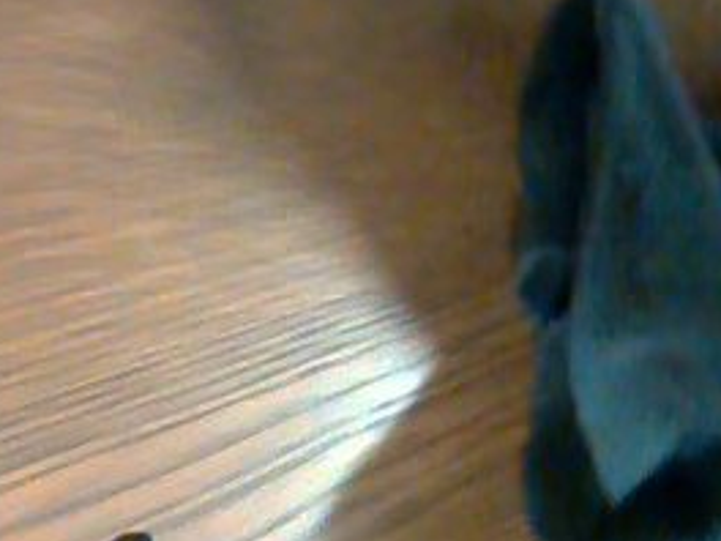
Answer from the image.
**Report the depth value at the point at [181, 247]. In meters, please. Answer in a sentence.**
In this image, the depth of the point at [181, 247] is roughly 0.143m.

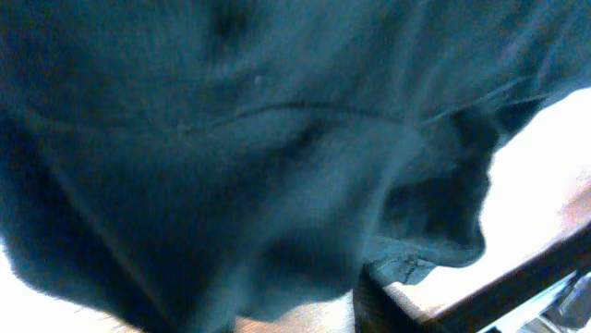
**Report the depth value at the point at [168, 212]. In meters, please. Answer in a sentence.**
In this image, the depth of the point at [168, 212] is roughly 0.081m.

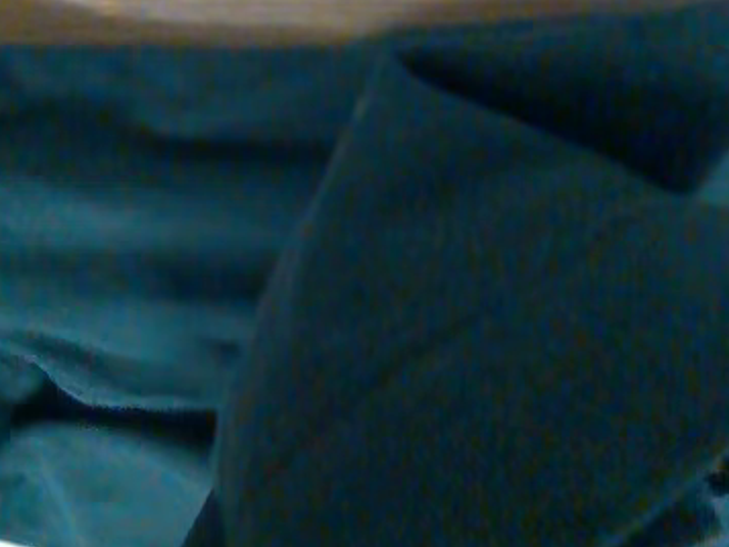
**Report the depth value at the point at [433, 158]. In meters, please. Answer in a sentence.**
In this image, the depth of the point at [433, 158] is roughly 0.130m.

